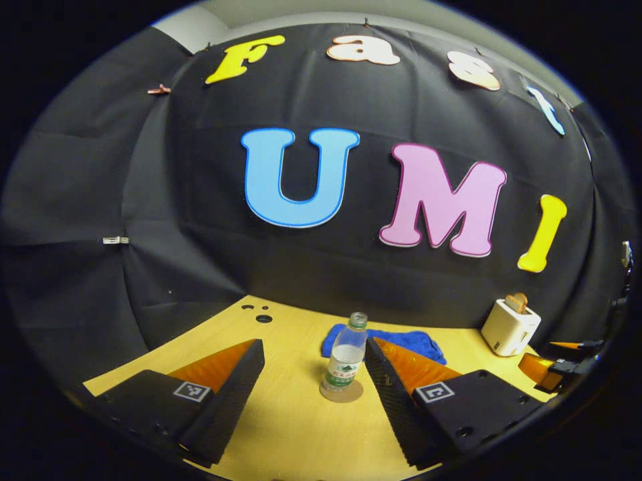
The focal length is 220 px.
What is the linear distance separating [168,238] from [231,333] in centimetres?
46.6

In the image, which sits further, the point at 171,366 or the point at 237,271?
the point at 237,271

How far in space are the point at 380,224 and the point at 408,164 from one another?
208mm

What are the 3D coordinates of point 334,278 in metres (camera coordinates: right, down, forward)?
(0.040, 0.129, 0.635)

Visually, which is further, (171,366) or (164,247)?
(164,247)

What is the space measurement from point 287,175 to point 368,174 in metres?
0.23

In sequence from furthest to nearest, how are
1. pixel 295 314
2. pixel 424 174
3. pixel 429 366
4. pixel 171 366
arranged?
1. pixel 295 314
2. pixel 424 174
3. pixel 171 366
4. pixel 429 366

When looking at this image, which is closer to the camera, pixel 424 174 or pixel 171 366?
pixel 171 366

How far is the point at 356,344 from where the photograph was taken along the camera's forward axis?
0.31 meters

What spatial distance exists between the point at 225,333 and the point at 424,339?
1.813 feet

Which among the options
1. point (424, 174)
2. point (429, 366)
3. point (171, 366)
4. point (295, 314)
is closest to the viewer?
point (429, 366)

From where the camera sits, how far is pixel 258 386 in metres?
0.32

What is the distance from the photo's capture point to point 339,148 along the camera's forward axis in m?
0.52

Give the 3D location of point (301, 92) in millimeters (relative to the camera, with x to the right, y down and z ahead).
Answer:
(-52, -520, 509)

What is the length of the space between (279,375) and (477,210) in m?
0.71

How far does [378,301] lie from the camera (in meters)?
0.63

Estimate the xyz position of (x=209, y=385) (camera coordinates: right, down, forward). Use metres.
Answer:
(-0.053, 0.081, 0.070)

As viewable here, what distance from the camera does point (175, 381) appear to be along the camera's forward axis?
0.199 feet

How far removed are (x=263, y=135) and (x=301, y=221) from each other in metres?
0.32

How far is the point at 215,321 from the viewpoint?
0.51 meters

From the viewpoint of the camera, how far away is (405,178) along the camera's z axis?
0.52 m

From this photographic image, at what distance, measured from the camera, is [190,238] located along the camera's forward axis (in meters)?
0.69

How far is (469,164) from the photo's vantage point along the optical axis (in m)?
0.47
